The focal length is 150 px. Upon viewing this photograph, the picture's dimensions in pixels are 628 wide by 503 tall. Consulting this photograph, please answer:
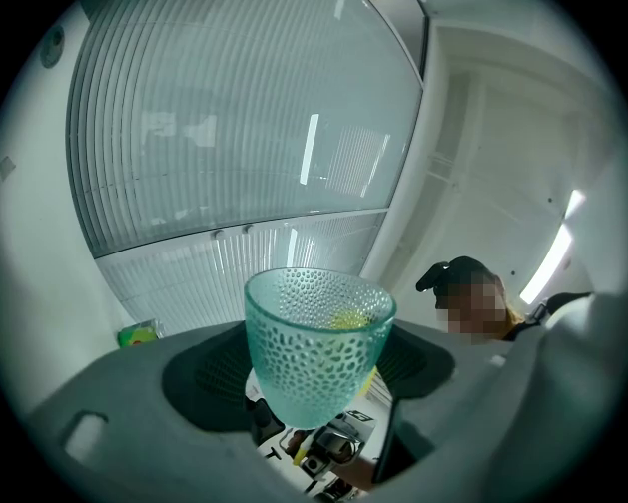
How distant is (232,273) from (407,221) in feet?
7.769

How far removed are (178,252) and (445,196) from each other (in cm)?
257.7

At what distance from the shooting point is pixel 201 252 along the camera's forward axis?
1.313 ft

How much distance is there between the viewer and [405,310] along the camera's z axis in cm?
230.1

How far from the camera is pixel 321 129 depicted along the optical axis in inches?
17.54

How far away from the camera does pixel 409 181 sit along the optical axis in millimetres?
1286

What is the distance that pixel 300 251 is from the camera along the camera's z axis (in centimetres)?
72.7

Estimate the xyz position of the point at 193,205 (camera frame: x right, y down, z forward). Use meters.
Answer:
(-0.316, -0.120, 0.321)

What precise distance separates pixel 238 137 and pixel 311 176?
293mm

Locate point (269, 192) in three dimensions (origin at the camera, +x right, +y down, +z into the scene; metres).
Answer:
(-0.147, -0.193, 0.458)

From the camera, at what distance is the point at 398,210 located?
143.0 cm

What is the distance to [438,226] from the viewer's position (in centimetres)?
170.7

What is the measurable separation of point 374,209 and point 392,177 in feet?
1.026

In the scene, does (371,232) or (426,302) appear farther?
(426,302)

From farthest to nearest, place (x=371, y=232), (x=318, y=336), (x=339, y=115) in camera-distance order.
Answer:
(x=371, y=232) > (x=339, y=115) > (x=318, y=336)

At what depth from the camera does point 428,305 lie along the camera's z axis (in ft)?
6.520

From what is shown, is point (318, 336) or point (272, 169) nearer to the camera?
point (318, 336)

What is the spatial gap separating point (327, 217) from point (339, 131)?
0.379 metres

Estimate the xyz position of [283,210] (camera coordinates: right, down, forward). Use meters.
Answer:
(-0.114, -0.152, 0.533)

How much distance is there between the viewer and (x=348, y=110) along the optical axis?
458 mm

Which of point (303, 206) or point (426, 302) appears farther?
point (426, 302)

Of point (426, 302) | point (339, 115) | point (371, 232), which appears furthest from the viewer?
point (426, 302)

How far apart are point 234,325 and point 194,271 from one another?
49.2cm
